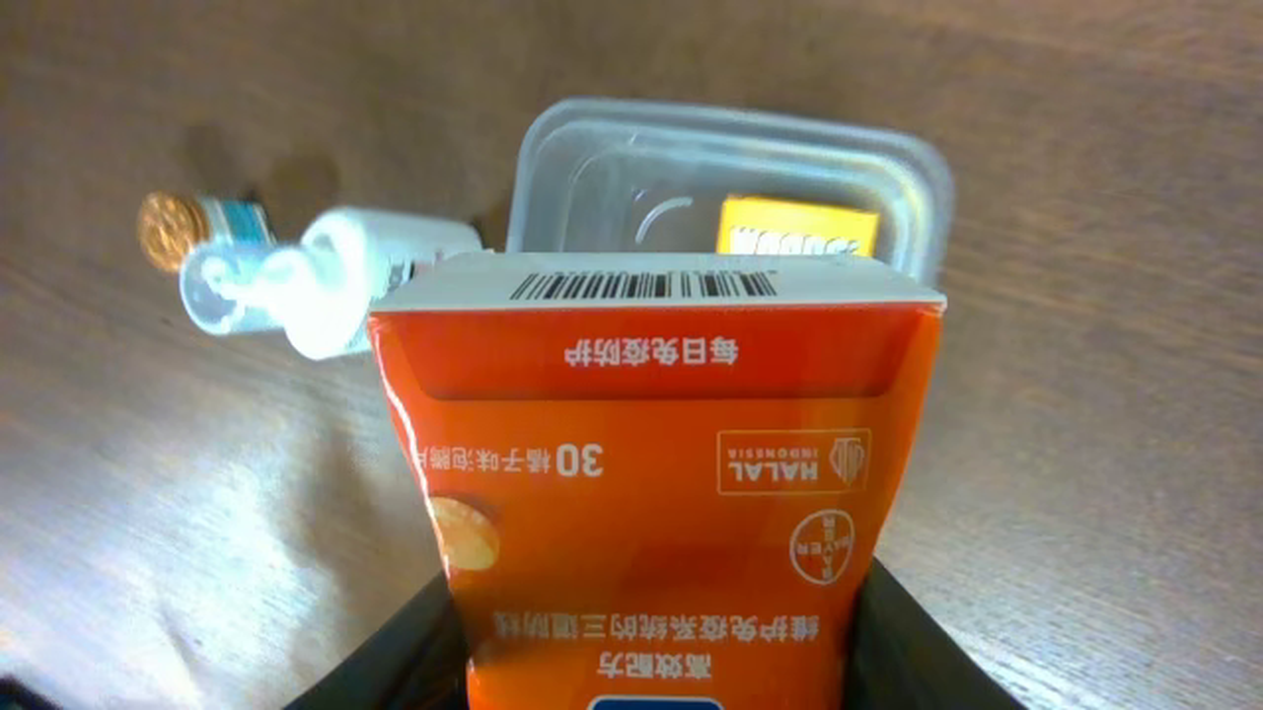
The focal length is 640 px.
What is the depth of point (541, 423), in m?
0.075
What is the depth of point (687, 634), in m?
0.079
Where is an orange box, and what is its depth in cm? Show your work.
Pixel: (656, 403)
Opposite edges: (419, 482), (898, 482)
Size in pixels = 898 - 419 = 479 px
True size ~ 5.8 cm
Distance = focal length * true size / size in pixels = 640 * 5.8 / 479 = 7.7 cm
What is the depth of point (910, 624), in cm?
7.0
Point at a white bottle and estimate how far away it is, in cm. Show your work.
Pixel: (304, 288)
Opposite edges: (317, 220), (353, 351)
Size in pixels = sqrt((353 - 317)**2 + (351 - 220)**2) = 136 px
True size ~ 5.3 cm
Distance = focal length * true size / size in pixels = 640 * 5.3 / 136 = 24.9 cm
